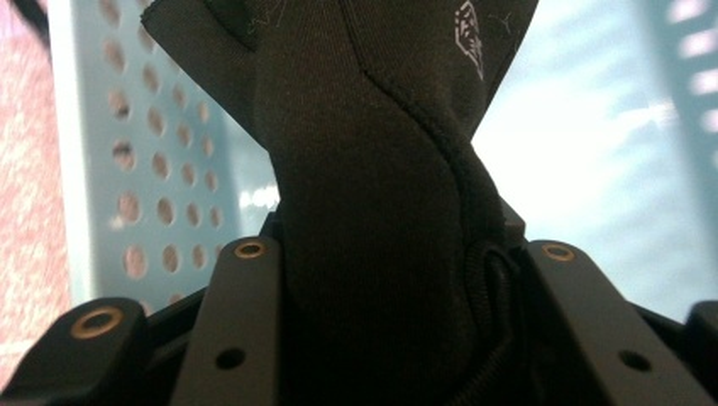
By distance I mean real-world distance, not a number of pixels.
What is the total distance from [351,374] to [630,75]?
0.565 ft

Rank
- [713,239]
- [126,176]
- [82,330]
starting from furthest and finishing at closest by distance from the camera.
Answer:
1. [713,239]
2. [126,176]
3. [82,330]

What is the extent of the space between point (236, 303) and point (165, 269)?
5.8 cm

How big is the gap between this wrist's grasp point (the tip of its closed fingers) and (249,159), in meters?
0.077

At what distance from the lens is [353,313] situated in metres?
0.069

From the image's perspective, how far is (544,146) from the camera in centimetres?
15.5

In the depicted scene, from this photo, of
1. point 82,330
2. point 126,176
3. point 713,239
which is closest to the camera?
point 82,330

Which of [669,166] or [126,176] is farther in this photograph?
[669,166]

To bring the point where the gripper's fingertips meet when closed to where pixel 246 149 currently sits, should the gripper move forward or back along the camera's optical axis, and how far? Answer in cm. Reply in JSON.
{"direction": "forward", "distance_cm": 4.6}

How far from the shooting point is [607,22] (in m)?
0.160

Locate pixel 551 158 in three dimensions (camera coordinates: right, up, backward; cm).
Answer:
(8.2, 1.9, -15.5)

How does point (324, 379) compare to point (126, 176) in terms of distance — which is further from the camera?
point (126, 176)

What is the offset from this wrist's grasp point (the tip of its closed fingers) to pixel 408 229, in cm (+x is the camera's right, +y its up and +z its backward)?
(-0.1, 0.2, 4.3)

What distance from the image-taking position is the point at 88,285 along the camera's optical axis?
0.085 metres

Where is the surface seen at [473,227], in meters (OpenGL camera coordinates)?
(0.024, -0.005, -0.075)

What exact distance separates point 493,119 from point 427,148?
0.103 m

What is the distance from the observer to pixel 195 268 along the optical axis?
0.396ft

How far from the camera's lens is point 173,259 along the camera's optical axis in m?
0.114

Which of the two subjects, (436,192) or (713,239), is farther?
(713,239)

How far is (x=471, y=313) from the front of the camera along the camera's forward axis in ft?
0.237

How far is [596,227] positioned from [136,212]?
16.9 cm

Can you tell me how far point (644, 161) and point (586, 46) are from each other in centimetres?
5.5

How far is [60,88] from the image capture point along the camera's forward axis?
0.301ft

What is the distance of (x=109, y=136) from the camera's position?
99mm

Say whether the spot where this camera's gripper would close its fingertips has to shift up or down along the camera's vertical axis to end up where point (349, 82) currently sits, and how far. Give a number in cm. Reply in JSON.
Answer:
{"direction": "up", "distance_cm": 3.0}

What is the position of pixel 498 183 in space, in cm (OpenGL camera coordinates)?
(6.0, 0.8, -15.5)

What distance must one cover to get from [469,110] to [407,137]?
0.069 feet
